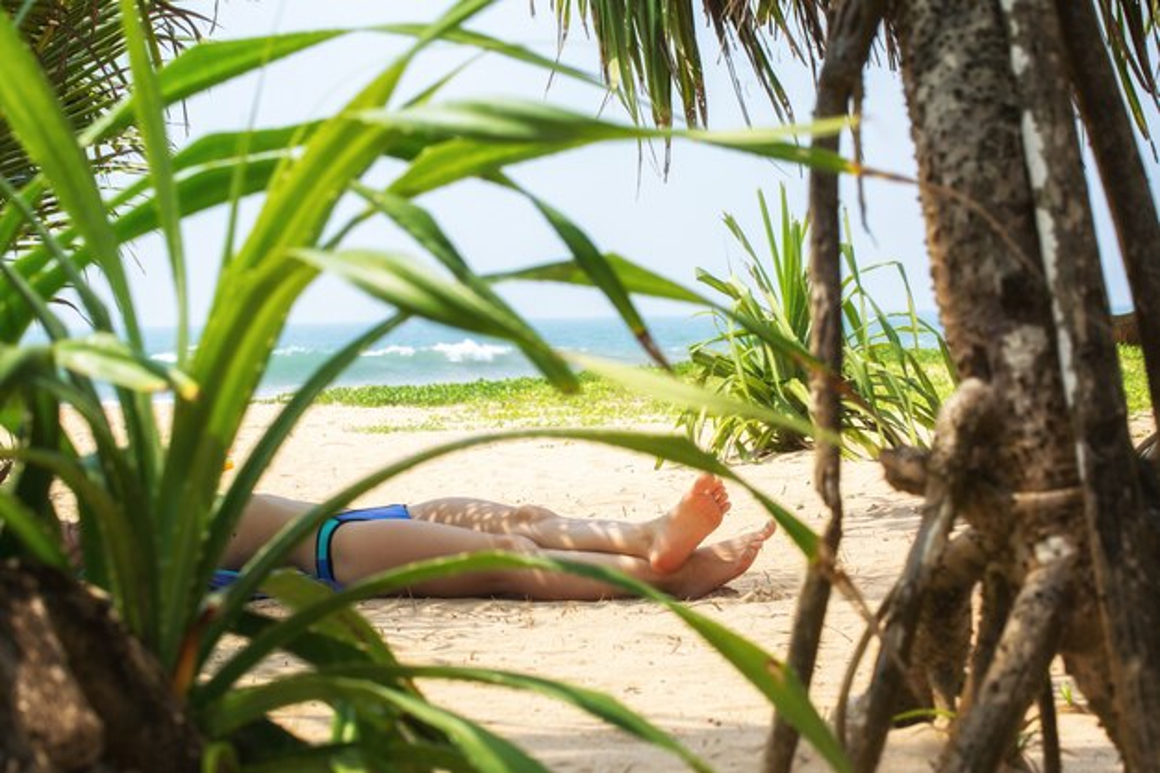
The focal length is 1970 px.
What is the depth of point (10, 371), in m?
2.015
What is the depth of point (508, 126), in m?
2.094
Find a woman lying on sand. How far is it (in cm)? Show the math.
Pixel: (514, 531)
Edges: (232, 542), (758, 549)
Size in pixels = sqrt((758 - 232)**2 + (549 - 542)**2) = 526 px
Actual size ~ 105.0 cm
Depth = focal length * actual size / size in pixels = 1970 * 105.0 / 526 = 393.3 cm
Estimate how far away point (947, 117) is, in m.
2.445
